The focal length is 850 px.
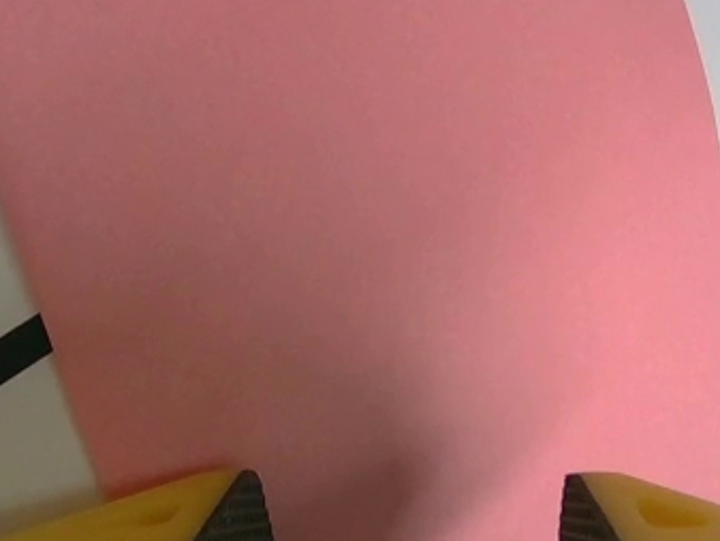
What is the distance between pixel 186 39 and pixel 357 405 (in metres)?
0.047

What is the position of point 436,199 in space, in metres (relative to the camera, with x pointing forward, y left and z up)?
(0.106, -0.010, 0.009)

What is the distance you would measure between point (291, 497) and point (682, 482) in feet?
0.215

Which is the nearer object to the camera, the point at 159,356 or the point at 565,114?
the point at 159,356

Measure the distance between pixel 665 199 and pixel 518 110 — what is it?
30 millimetres

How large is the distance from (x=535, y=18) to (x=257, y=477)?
6.9 centimetres

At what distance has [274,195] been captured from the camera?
0.315 feet

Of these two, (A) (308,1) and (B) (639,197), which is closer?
(A) (308,1)

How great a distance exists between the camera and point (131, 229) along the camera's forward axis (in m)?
0.089

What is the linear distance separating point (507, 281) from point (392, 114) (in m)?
0.027

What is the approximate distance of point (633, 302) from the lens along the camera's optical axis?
12.3 cm

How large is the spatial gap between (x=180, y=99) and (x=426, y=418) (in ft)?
0.160

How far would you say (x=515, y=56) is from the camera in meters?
0.111

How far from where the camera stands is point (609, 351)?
121 mm

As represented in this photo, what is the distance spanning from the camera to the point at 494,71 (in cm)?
10.9

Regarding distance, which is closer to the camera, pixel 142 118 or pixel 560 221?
pixel 142 118

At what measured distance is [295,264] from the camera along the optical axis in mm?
98

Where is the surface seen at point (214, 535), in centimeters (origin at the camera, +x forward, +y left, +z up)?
(8.0, 1.3, -2.4)

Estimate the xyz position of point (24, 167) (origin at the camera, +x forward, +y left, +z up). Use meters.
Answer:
(0.084, 0.033, 0.010)

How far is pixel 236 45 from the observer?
9.3 cm

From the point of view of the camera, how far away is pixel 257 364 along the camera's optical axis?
9.7 centimetres
